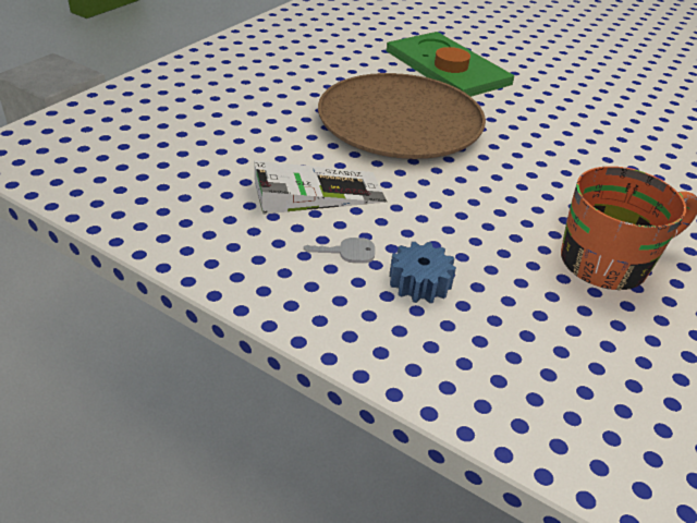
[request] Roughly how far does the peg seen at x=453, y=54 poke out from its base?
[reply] 13mm.
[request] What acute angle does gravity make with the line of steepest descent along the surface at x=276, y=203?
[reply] 0°.
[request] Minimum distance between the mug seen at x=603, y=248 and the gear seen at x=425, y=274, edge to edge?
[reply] 90mm.
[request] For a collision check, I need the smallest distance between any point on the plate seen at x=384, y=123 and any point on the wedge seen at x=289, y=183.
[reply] 18mm.
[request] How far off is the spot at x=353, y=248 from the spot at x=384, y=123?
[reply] 194mm.
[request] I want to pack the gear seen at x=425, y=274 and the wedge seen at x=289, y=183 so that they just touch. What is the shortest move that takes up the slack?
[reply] 75mm.
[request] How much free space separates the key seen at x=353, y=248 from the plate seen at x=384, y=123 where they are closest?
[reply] 111mm.
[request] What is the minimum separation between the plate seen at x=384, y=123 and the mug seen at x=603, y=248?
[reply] 128mm.
